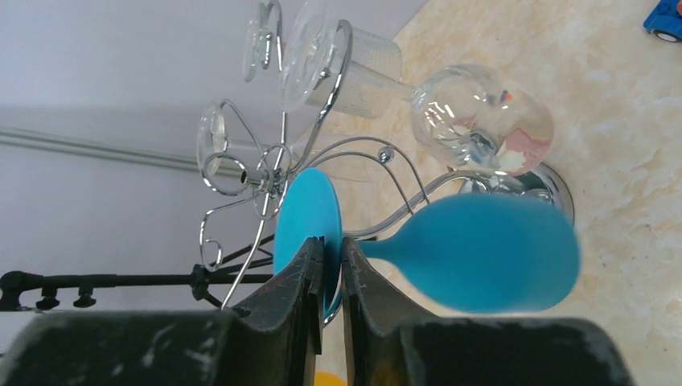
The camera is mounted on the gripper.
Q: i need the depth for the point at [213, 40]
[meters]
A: 0.625 meters
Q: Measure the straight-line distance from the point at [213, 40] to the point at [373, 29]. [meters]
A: 0.294 meters
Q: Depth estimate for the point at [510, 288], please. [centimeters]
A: 18.3 centimeters
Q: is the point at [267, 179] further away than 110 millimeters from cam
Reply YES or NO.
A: YES
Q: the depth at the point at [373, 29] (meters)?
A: 0.646 meters
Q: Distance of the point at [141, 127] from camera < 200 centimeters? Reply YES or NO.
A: YES
